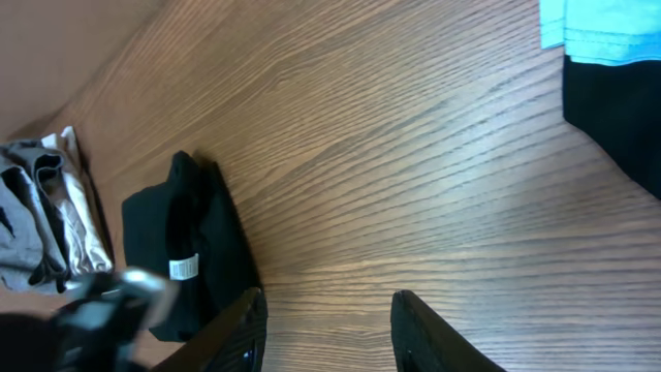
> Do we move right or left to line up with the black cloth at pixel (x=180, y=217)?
left
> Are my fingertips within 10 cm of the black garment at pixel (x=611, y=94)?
no
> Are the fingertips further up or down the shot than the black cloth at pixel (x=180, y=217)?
down
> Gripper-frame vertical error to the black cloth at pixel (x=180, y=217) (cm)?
down: 13.6 cm
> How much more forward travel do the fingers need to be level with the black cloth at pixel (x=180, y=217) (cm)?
28.3 cm
